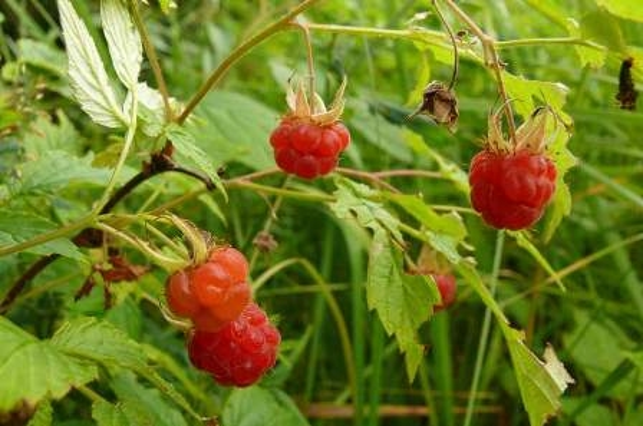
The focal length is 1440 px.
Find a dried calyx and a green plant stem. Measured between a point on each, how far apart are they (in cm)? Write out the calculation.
Dried calyx: at (523, 134), depth ≈ 25.8 cm
Green plant stem: at (121, 158), depth ≈ 23.1 cm
Gap across the image ≈ 6.9 cm
Depth gap = 25.8 - 23.1 = 2.7 cm
Straight-line distance = √(gap across the image² + depth gap²) = √(6.9² + 2.7²) = 7.4 cm
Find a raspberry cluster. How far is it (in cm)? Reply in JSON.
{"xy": [224, 319], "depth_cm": 22.4}
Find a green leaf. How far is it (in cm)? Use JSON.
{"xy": [398, 297], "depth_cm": 27.0}
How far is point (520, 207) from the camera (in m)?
0.251
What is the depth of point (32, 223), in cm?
24.2
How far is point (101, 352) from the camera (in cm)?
22.5
